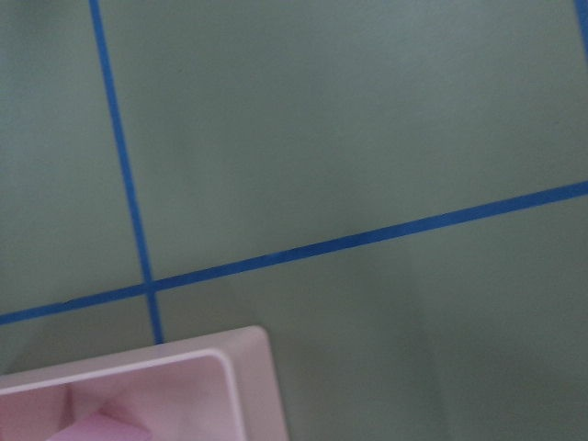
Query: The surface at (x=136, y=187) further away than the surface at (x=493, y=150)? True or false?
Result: True
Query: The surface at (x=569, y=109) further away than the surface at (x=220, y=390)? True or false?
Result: False
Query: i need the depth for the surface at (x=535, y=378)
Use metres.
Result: 0.325 metres from the camera.
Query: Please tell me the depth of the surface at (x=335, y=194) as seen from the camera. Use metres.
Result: 0.359 metres, roughly.
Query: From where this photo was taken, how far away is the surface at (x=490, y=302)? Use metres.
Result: Estimated at 0.332 metres.
